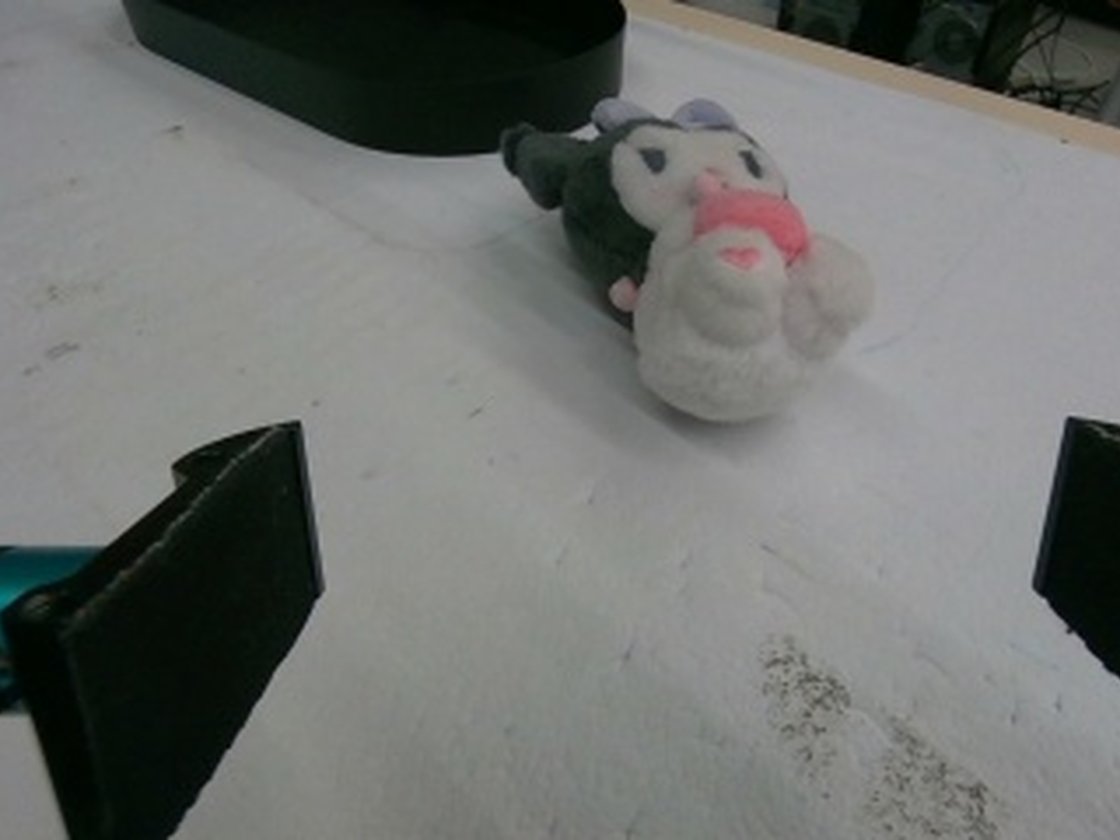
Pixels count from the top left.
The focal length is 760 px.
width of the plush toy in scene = 5.6cm
